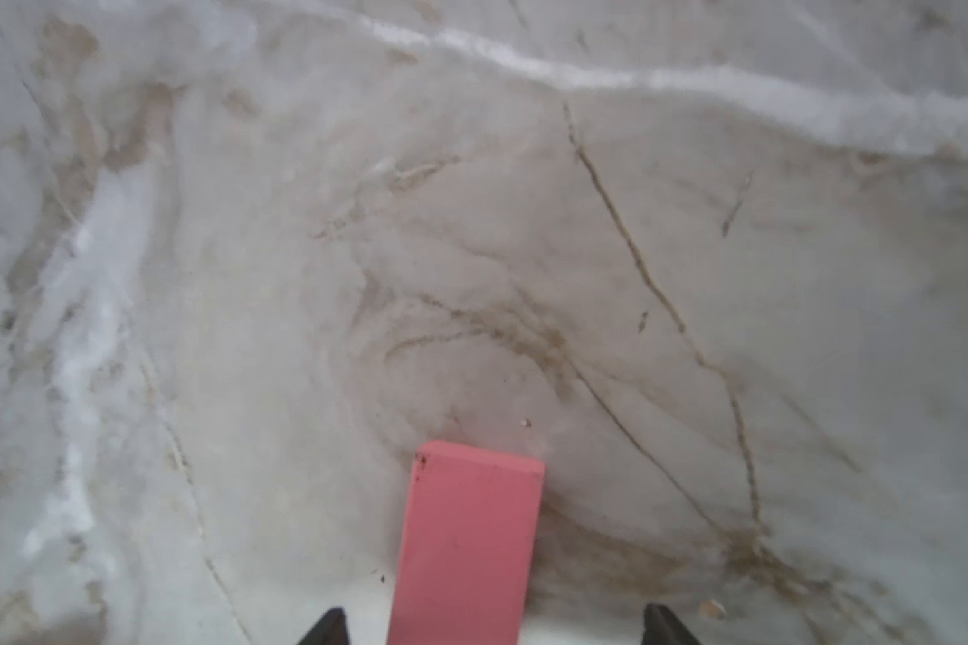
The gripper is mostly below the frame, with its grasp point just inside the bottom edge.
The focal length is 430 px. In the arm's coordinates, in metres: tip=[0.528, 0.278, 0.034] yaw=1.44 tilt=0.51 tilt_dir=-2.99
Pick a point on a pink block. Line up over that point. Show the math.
Pink block: pixel (457, 601)
Where the gripper would land: (501, 631)
Gap right in the picture ≈ -0.009 m
Gap up in the picture ≈ 0.007 m
Picture right, in the arm's axes = (cos(yaw), sin(yaw)) = (cos(1.44), sin(1.44)) = (0.130, 0.991)
Picture up, in the arm's axes = (-sin(yaw), cos(yaw)) = (-0.991, 0.130)
Move = gap right × picture right + gap up × picture up = -0.009 × (0.130, 0.991) + 0.007 × (-0.991, 0.130) = (-0.008, -0.008) m
Target = tip + move = (0.528, 0.278) + (-0.008, -0.008) = (0.520, 0.270) m
Length of the move = √((-0.008)² + (-0.008)²) = 0.011 m
Lined up before the move (within 0.02 m)? 0.011 < 0.02, so yes
